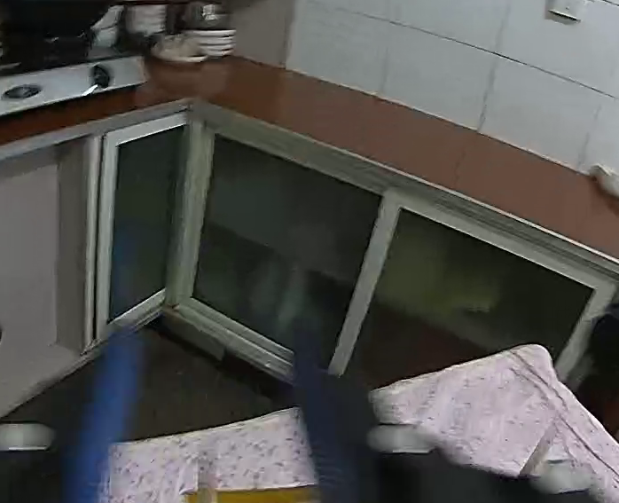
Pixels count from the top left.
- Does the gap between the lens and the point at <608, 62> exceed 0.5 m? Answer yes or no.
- yes
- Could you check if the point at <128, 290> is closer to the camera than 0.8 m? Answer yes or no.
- no
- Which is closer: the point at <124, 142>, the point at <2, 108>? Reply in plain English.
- The point at <2, 108> is closer to the camera.
